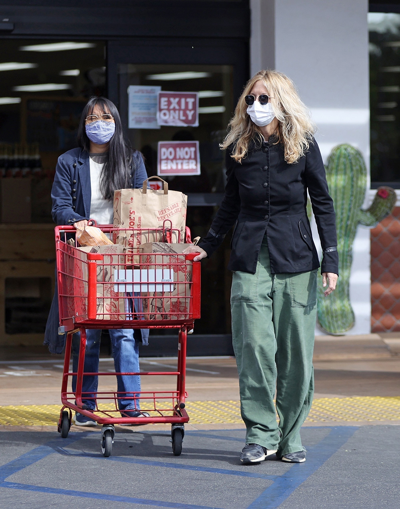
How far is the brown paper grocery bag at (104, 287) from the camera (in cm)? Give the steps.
Edges: (102, 246), (107, 320)
Physical size ≈ 35.6 cm
Apparent size = √((107 − 102)² + (320 − 246)²) = 74 px
Focal length ≈ 1550 px
Depth = focal length × physical size / apparent size = 1550 × 35.6 / 74 = 745.7 cm
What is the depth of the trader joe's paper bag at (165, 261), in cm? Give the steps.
Edges: (164, 242), (168, 319)
Physical size ≈ 37.4 cm
Apparent size = √((168 − 164)² + (319 − 242)²) = 77 px
Depth = focal length × physical size / apparent size = 1550 × 37.4 / 77 = 752.9 cm
